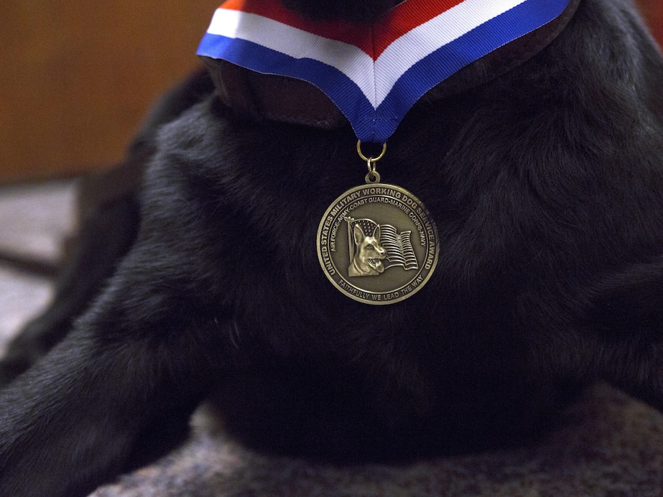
Please work out how wide the gold medal is.
[A] 4.8 cm
[B] 2.7 cm
[C] 1.5 cm
[A]
Along the viewing direction, how far away is the brown leather dog collar?
[A] 326.2 cm
[B] 50.0 cm
[C] 174.6 cm
[D] 93.4 cm
[B]
the depth at the gold medal?
[A] 155.1 cm
[B] 86.8 cm
[C] 48.6 cm
[C]
